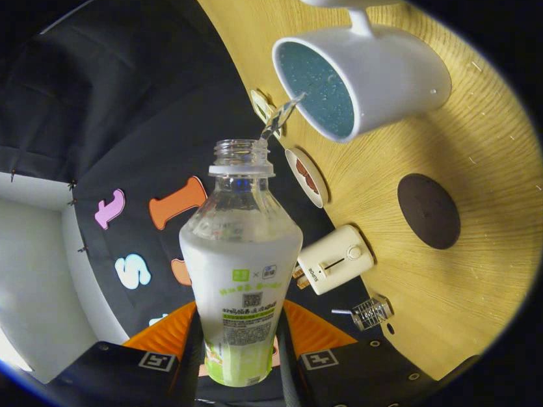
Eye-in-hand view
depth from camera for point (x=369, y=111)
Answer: 8.0 centimetres.
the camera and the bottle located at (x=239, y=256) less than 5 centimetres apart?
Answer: No.
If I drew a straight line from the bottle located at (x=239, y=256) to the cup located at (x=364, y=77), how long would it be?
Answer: 9.9 centimetres.
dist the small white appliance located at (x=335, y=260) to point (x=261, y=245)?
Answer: 36.8 centimetres.
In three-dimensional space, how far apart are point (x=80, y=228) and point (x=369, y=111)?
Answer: 167.2 centimetres.
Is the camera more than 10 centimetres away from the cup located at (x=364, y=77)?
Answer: No.
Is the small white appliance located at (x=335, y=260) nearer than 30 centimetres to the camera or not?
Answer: No.
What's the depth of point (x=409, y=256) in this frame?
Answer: 26.2 centimetres.
